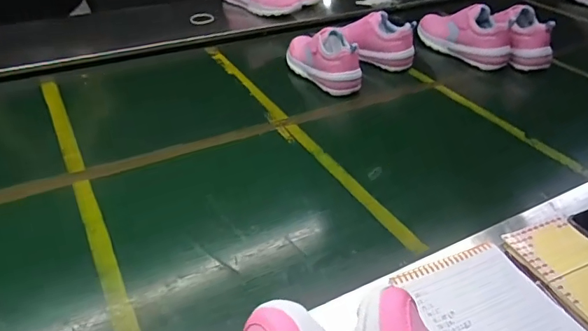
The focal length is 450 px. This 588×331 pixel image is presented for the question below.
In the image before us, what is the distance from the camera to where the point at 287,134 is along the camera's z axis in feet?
2.571

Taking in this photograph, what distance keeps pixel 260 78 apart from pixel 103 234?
790 mm

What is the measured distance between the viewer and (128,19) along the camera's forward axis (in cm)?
115.3

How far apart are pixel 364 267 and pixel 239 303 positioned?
0.518 feet

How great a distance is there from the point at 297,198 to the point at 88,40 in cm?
73.2

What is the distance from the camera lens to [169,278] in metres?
0.532

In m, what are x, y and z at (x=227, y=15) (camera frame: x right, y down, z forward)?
(-0.190, -0.425, 1.282)

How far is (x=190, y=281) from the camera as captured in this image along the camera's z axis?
531 millimetres

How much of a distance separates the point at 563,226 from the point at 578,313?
4.94 inches

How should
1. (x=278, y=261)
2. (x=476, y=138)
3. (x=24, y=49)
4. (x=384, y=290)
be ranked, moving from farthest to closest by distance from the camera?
(x=24, y=49), (x=476, y=138), (x=278, y=261), (x=384, y=290)

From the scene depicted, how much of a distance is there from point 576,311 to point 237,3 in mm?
1053

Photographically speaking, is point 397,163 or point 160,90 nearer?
point 397,163

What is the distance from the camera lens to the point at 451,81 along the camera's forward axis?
42.03 inches

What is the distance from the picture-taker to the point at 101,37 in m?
1.089

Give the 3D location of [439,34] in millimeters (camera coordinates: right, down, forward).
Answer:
(340, -307, 1056)

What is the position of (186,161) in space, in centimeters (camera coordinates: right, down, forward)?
(-18.1, -0.6, 76.0)

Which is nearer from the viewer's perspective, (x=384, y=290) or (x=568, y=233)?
(x=384, y=290)

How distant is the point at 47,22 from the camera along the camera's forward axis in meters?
1.109

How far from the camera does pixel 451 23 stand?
103.2cm

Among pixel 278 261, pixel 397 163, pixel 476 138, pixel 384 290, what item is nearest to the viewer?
pixel 384 290

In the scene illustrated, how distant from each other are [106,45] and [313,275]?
2.675 feet

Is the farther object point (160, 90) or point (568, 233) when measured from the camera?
point (160, 90)

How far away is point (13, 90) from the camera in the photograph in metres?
1.146
